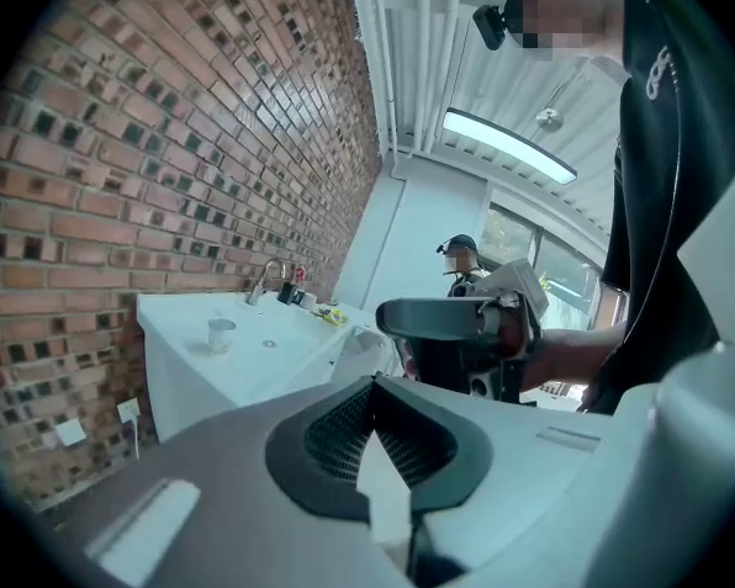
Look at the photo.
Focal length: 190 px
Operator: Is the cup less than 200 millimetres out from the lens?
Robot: No
